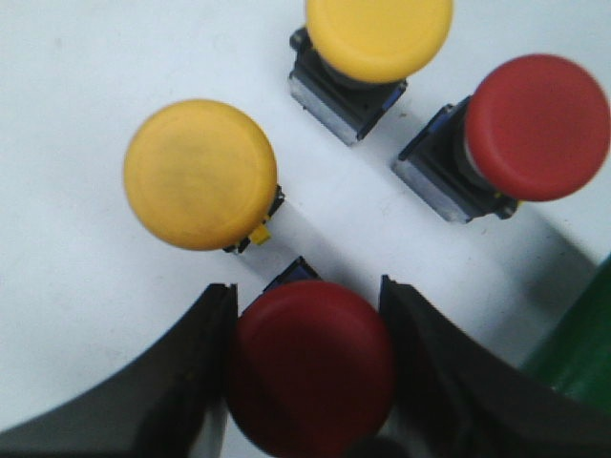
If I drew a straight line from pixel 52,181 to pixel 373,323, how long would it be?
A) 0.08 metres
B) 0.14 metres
B

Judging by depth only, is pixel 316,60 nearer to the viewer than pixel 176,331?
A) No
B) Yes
A

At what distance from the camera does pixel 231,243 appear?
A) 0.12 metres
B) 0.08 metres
A

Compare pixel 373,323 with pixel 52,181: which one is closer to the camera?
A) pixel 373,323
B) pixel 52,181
A

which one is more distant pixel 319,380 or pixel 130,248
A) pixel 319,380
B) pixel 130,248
B

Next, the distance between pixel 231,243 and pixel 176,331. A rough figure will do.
0.03 metres

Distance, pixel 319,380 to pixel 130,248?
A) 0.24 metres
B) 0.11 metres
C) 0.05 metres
B

